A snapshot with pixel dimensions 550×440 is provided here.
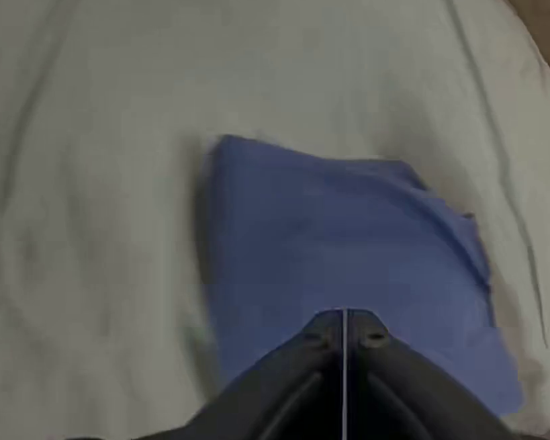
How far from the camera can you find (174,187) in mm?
235

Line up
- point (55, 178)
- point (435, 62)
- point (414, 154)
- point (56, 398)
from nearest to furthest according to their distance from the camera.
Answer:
1. point (56, 398)
2. point (55, 178)
3. point (414, 154)
4. point (435, 62)

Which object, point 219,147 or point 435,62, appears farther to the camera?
point 435,62

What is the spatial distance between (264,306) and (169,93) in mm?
159

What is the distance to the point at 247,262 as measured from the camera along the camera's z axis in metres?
0.230

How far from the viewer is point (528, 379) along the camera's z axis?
0.293 m

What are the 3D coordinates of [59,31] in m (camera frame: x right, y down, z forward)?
(-0.168, -0.130, 0.236)

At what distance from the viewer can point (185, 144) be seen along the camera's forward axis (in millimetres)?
248

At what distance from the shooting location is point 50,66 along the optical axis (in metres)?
0.225

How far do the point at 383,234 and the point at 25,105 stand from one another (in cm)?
26.1

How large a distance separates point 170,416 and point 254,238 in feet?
0.378

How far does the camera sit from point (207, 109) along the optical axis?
0.265 meters

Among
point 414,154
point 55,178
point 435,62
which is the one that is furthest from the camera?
point 435,62

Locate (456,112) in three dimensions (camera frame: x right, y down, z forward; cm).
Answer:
(21.0, -12.2, 39.6)

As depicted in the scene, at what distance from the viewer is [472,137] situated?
39.0 cm

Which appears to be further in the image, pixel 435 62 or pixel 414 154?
pixel 435 62

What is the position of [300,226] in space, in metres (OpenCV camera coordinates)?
(0.016, 0.004, 0.248)

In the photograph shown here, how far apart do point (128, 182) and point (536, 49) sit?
0.892 m

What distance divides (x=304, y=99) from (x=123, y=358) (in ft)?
0.766

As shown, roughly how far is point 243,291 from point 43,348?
118 millimetres

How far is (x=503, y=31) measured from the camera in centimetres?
60.3

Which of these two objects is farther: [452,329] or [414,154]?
[414,154]

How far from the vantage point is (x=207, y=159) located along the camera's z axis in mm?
251
